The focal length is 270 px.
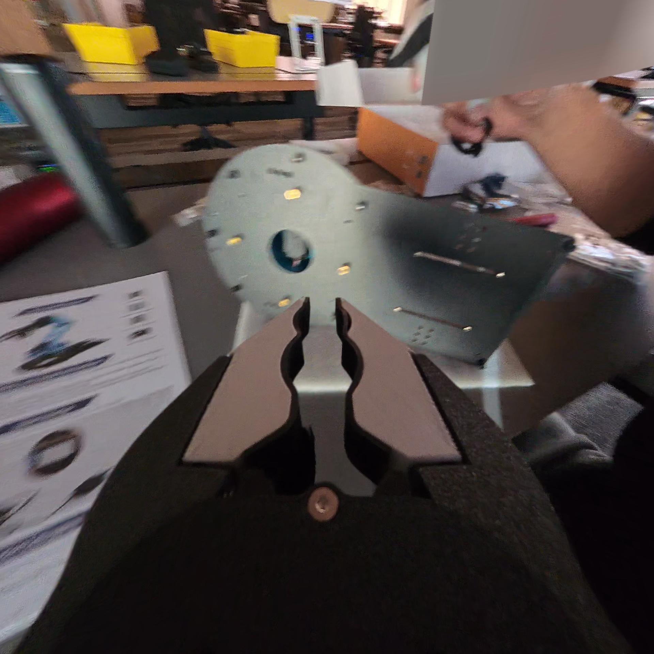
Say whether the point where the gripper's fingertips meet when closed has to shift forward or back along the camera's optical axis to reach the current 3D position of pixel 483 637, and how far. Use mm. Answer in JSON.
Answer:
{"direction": "back", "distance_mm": 115}

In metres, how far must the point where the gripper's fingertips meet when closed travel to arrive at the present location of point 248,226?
0.129

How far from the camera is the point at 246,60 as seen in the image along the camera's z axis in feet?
4.013

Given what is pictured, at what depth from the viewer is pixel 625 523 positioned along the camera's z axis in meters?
0.204

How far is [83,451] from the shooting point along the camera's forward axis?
201mm

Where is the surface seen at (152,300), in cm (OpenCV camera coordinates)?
(-19.4, -2.9, 30.6)

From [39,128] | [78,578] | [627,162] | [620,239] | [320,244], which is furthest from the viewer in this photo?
[620,239]

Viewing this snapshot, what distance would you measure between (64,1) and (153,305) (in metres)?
6.426

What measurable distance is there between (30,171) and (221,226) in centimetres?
48.4

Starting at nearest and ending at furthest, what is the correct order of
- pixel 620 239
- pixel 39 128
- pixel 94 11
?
pixel 39 128
pixel 620 239
pixel 94 11

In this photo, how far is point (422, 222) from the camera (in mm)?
202

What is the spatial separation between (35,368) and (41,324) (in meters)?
0.057

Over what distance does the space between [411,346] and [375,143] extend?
1.776 ft

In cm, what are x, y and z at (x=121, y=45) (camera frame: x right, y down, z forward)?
(-80.5, -110.4, 107.6)

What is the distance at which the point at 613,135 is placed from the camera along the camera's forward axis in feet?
0.967

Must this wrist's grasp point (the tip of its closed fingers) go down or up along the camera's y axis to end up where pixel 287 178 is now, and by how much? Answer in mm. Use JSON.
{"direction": "up", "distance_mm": 96}

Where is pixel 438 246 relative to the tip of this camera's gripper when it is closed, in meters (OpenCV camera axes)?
(0.085, -0.047, 0.057)

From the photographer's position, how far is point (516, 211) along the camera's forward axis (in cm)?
50.6

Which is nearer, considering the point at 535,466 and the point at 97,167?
the point at 97,167

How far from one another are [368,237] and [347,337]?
13.8 centimetres

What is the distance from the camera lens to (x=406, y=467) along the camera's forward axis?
63 mm

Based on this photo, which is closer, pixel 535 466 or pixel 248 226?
pixel 248 226

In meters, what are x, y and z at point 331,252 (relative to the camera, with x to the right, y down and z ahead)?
(0.004, -0.063, 0.233)

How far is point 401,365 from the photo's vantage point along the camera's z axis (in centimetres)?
9.1

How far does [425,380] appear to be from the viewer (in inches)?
3.32

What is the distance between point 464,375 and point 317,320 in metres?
0.152

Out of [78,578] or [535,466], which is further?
[535,466]
